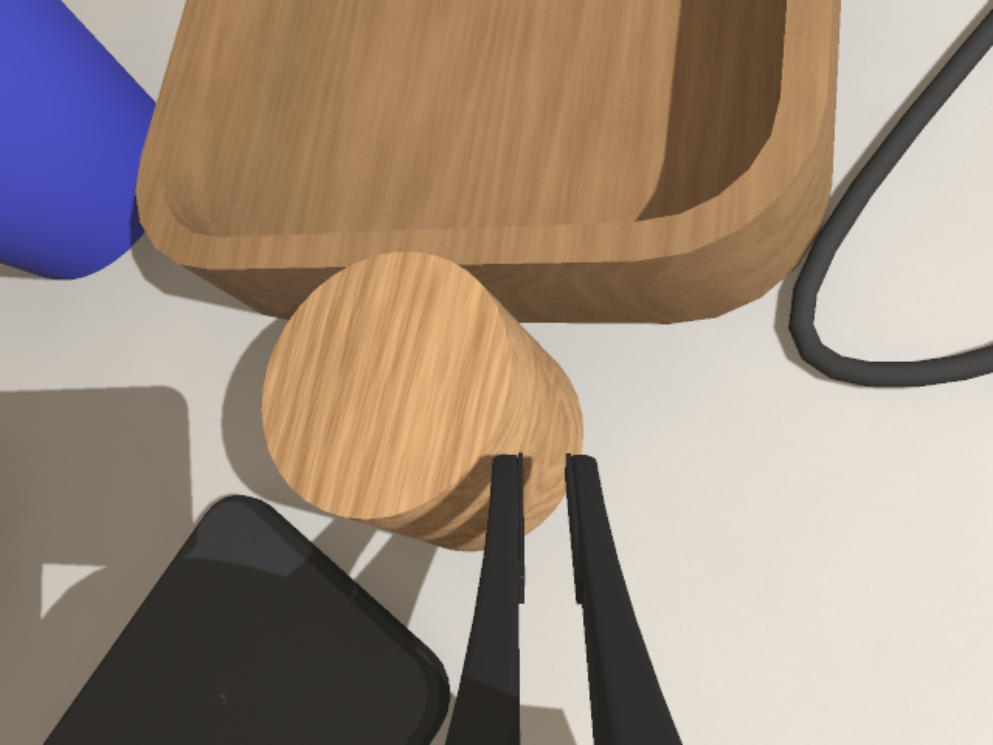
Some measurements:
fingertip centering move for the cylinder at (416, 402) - 2 cm left / 0 cm up.
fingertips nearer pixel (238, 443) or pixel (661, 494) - Pixel (661, 494).
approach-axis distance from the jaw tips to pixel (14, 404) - 10 cm.
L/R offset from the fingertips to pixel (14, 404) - 15 cm left.
